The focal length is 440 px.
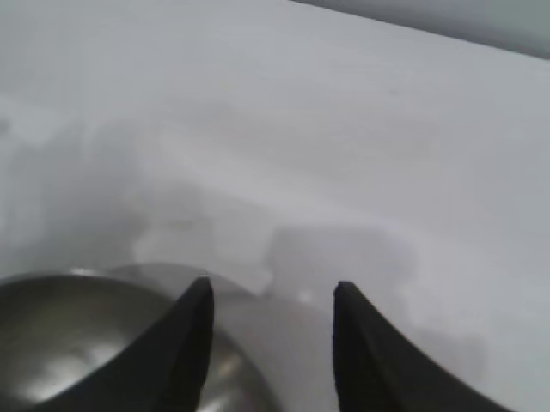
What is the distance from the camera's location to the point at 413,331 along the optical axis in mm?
171

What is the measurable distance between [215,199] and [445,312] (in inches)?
4.12

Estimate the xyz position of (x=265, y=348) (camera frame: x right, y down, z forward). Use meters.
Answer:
(-0.005, 0.061, 0.177)

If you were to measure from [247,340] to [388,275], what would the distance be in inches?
2.48

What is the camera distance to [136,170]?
20.5 centimetres

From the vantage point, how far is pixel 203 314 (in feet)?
0.329

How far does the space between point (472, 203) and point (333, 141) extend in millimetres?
66

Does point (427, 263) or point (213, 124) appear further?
point (213, 124)

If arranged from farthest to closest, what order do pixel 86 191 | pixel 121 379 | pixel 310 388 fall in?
pixel 86 191, pixel 310 388, pixel 121 379

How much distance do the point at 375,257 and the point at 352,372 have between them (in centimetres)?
8.3

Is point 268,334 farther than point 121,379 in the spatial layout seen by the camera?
Yes

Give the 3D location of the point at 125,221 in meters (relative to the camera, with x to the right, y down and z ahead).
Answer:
(-0.068, 0.011, 0.197)

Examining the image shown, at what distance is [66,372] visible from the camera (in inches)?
7.49

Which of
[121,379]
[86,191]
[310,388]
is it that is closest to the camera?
[121,379]

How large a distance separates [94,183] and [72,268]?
39 mm

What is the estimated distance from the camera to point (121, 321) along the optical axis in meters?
0.190

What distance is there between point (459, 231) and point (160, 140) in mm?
139

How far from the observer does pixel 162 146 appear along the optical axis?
0.209 meters

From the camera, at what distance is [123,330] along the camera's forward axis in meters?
0.189

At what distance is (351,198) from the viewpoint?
0.190 m

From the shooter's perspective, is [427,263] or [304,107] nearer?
[427,263]

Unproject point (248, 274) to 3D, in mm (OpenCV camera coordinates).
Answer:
(-12, 32, 184)

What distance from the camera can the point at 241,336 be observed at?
18.0 centimetres
